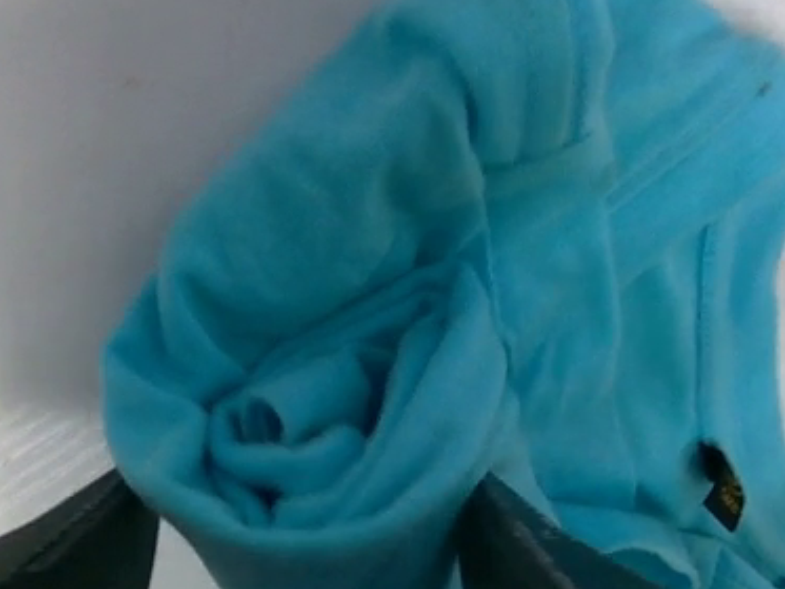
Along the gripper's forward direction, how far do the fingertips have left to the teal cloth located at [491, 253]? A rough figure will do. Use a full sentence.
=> In the gripper's forward direction, the gap from the tips to the teal cloth located at [491, 253] measures 0.03 m.
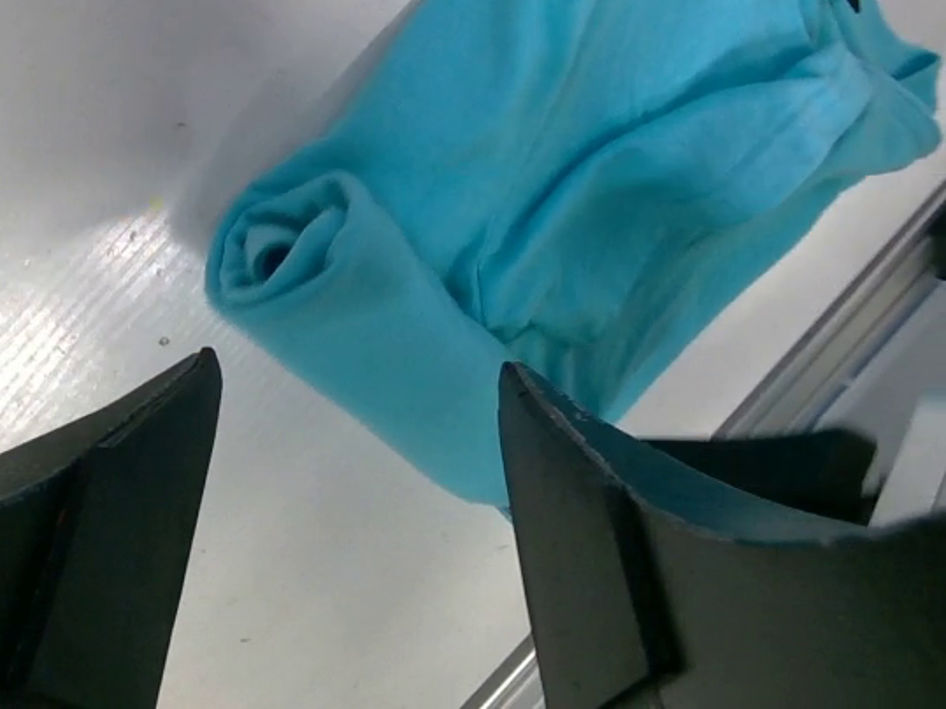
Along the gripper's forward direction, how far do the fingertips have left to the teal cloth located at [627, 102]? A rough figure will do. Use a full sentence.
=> In the gripper's forward direction, the gap from the tips to the teal cloth located at [627, 102] measures 0.12 m.
